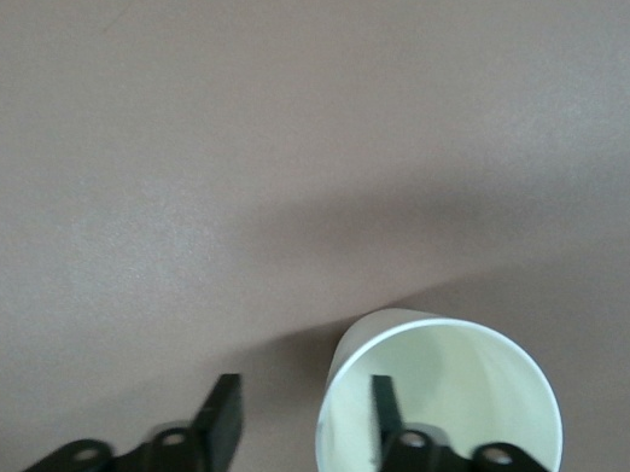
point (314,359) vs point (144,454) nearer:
point (144,454)
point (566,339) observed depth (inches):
9.0
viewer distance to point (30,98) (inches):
8.6
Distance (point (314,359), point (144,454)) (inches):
4.6
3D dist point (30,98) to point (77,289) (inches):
3.6
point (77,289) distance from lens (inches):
8.7
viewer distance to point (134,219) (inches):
8.7
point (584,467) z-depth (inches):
9.1
